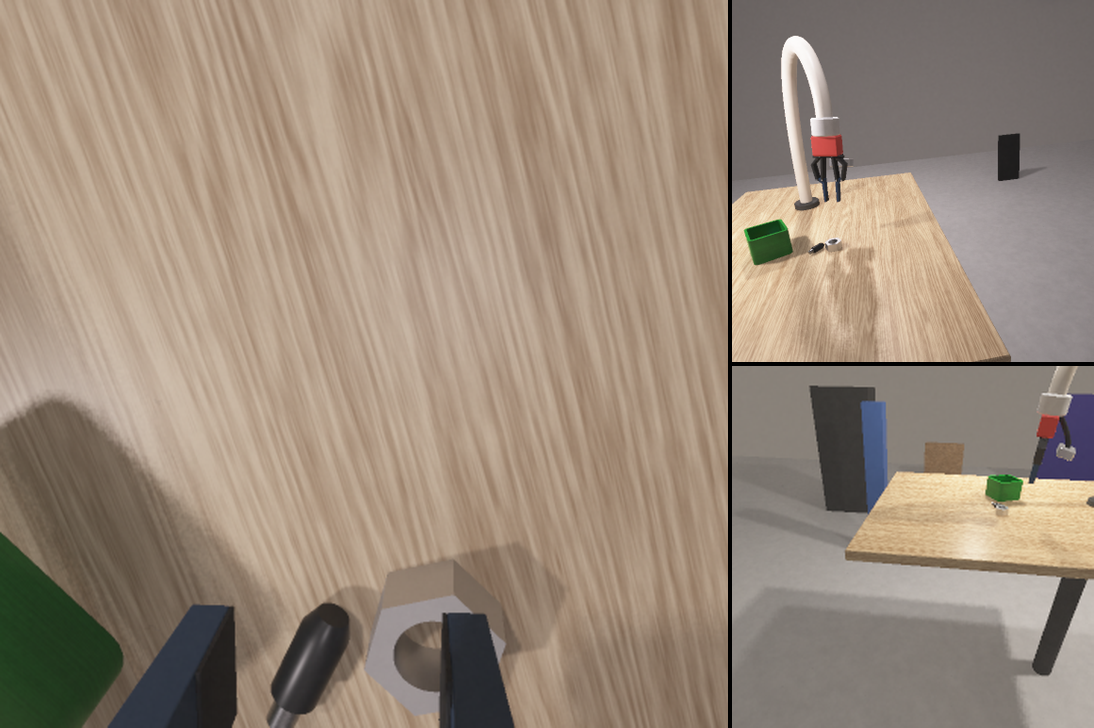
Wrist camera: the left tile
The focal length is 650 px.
Input: Give me the range from the camera to the nut seen at 413,606. Measure in millimetres. Use a full sentence.
Output: The nut seen at 413,606 appears at a camera distance of 192 millimeters.
Input: The point at 55,287 and the point at 686,247: which one is nearer to the camera? Use a full sentence.
Output: Checking the point at 55,287 against the point at 686,247, the one with less depth is the point at 686,247.
Input: Compute the depth of the point at 718,166 in camera coordinates. Measure in millimetres. Use a full sentence.
Output: The camera sees the point at 718,166 at a depth of 172 millimeters.
Input: What's the depth of the point at 159,517 in this frame (millimetres)? Use a full sentence.
Output: The camera is separated from the point at 159,517 by 219 millimeters.
Input: How far off is the plug seen at 308,665 from whoever took this picture (millimetres)? Use a full sentence.
Output: The plug seen at 308,665 is at a depth of 205 millimeters.
Input: Distance of the point at 218,306 from the lens (millimetres)? Tell me briefly.
Output: The point at 218,306 sits 199 millimeters from the camera.
Input: Report the depth value at the point at 40,125. Measure in millimetres. Tell me briefly.
Output: The point at 40,125 is at a depth of 193 millimeters.
